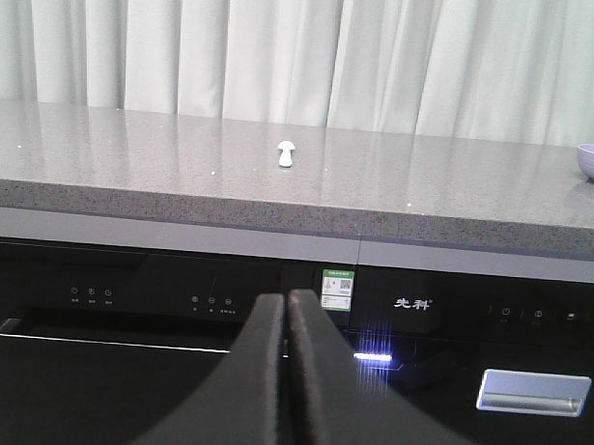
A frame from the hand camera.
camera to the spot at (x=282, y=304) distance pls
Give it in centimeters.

Around 11.0 cm.

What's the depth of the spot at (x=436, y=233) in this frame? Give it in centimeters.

I'd estimate 65.4 cm.

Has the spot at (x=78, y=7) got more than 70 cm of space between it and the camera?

yes

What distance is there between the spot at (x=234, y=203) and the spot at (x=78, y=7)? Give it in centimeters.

Estimated: 87.9 cm.

